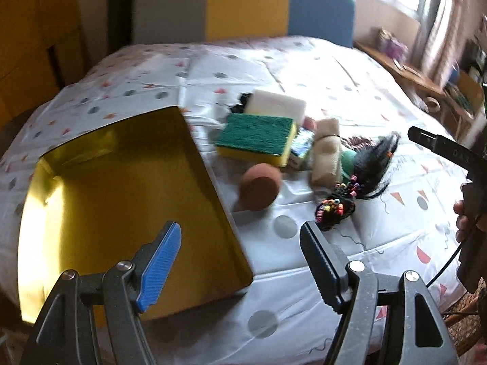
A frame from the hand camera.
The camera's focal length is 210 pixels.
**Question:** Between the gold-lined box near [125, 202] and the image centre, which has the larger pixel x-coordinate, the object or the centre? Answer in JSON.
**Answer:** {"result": "the centre"}

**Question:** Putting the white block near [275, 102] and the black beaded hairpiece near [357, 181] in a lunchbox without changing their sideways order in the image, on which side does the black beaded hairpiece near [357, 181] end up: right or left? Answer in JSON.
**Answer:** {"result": "right"}

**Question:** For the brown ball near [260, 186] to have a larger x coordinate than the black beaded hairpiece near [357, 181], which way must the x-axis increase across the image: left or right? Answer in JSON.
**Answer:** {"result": "left"}

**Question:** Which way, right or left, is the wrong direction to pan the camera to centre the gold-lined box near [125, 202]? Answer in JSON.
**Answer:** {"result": "right"}

